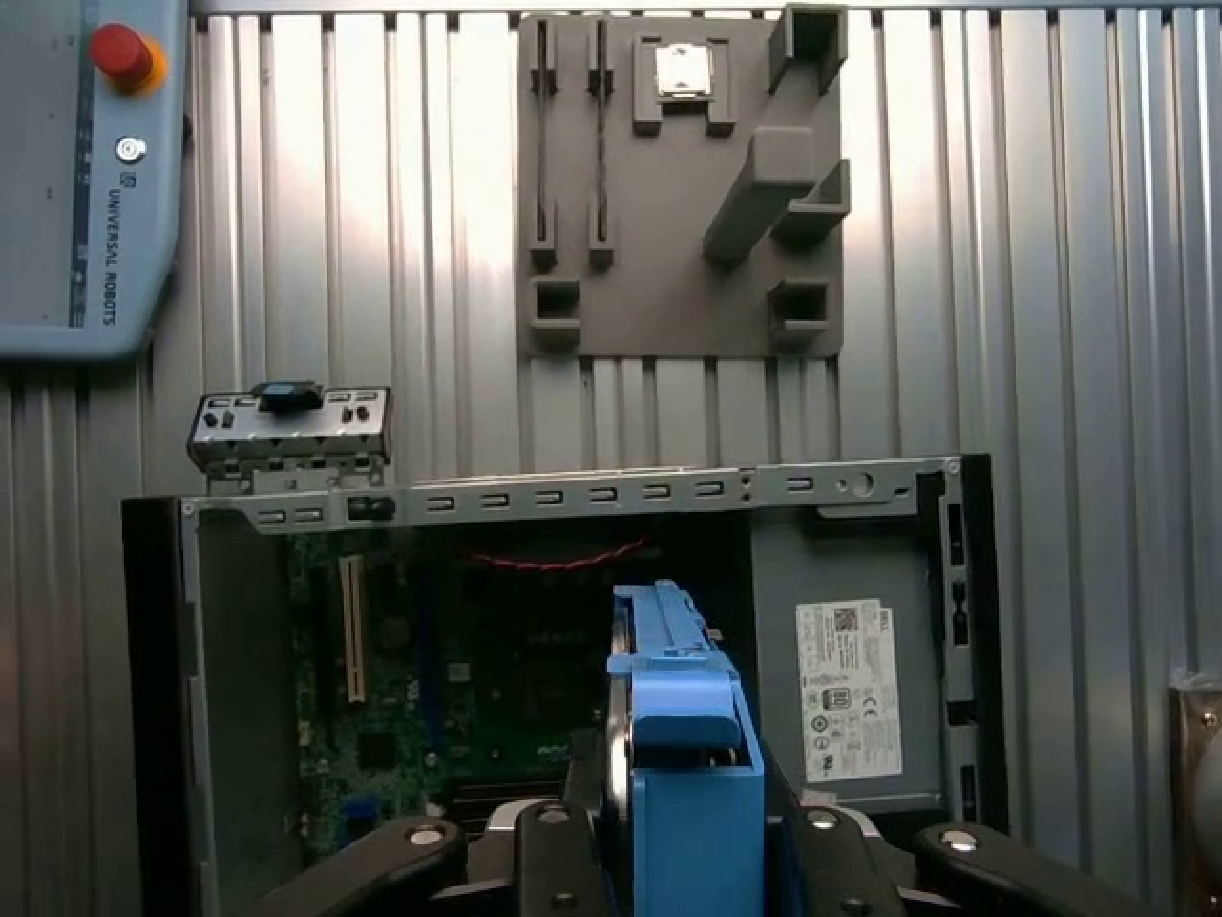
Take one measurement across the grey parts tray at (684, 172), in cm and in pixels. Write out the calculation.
Actual span ~ 20.1 cm
Edge pixels: (520, 181), (846, 181)
Span in the image = 846 - 520 = 326 px
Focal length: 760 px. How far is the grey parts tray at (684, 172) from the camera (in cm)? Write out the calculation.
Distance = focal length * actual span / span in the image = 760 * 20.1 / 326 = 46.9 cm
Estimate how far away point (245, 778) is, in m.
0.352
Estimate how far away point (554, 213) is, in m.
0.469
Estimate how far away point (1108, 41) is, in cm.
50.7
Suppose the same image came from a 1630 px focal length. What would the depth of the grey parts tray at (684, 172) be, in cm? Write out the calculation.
Distance = focal length * actual span / span in the image = 1630 * 20.1 / 326 = 100.5 cm
